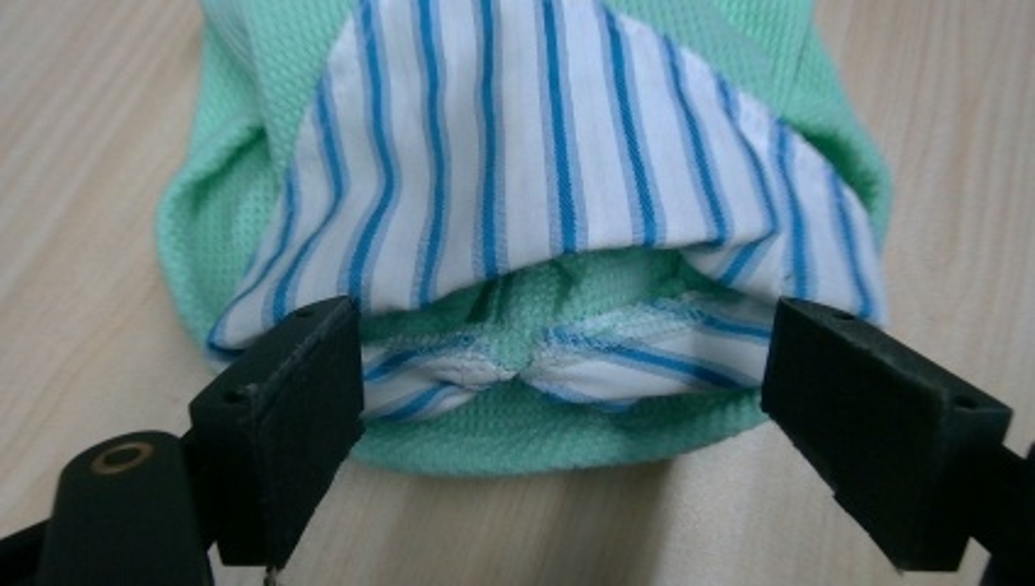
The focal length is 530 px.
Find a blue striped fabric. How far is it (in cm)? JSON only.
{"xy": [523, 137], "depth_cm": 10.3}
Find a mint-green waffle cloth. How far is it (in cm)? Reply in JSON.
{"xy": [516, 433], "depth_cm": 11.9}
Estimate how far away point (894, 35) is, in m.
0.159
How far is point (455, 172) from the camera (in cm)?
9.3
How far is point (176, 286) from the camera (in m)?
0.126
